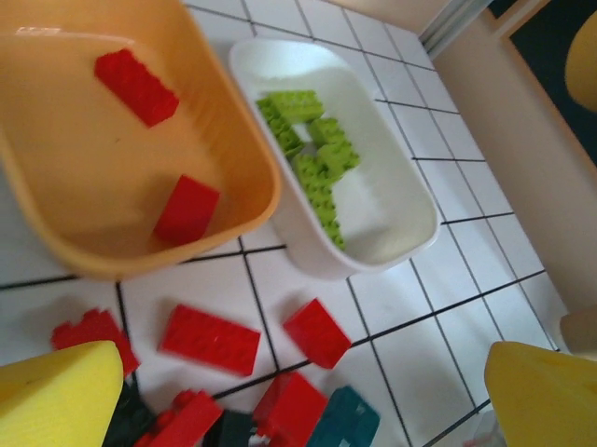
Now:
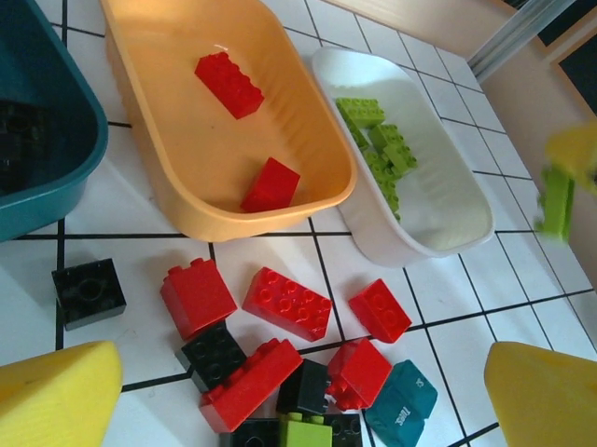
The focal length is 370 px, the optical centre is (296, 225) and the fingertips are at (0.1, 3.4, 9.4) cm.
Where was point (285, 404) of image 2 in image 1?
out of view
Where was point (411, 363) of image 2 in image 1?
[351, 389]
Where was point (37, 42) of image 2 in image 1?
out of view
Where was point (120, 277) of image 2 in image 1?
out of view
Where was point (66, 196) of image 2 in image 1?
out of view
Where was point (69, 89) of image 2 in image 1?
out of view
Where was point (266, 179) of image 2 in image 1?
[176, 203]
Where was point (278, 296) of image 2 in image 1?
[195, 337]
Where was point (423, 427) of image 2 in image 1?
out of view
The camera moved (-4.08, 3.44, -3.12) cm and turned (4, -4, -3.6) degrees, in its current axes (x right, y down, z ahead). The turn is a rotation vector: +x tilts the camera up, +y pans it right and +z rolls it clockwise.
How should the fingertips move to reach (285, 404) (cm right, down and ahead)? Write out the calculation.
Match in image 1: out of view, so can't triangulate
Depth ≈ 24.1 cm
Right of the camera = (x - centre x) * depth / focal length = (285 - 296) * 24.1 / 370 = -0.7 cm
Down from the camera = (y - centre y) * depth / focal length = (404 - 225) * 24.1 / 370 = 11.7 cm
Offset = (right, down, depth) - fingertips = (-0.7, 11.7, 24.1) - (0.1, 3.4, 9.4) = (-0.8, 8.3, 14.7) cm
Would the fingertips close on that exact spot? no
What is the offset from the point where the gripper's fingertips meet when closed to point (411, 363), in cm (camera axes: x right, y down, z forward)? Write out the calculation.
Match in image 1: (351, 389)
Lens distortion: small
Corrected for the turn = (351, 389) rotated by (-4, 4, 3.6) degrees = (368, 427)
Disparity in y = 427 - 363 = 64 px
Pixels from centre = 427 - 225 = 202 px
Depth = (focal length * move down - pixels from centre * move ahead) / disparity = (370 * 3.44 - 202 * (-3.12)) / 64 = (1272.8 - (-630.24)) / 64 = 1903.04 / 64 = 29.7 cm
Right of the camera = (x - centre x) * depth / focal length = (411 - 296) * 29.7 / 370 = 9.2 cm
Down from the camera = (y - centre y) * depth / focal length = (363 - 225) * 29.7 / 370 = 11.1 cm
Offset = (right, down, depth) - fingertips = (9.2, 11.1, 29.7) - (0.1, 3.4, 9.4) = (9.1, 7.7, 20.3) cm
Would the fingertips close on that exact spot? no
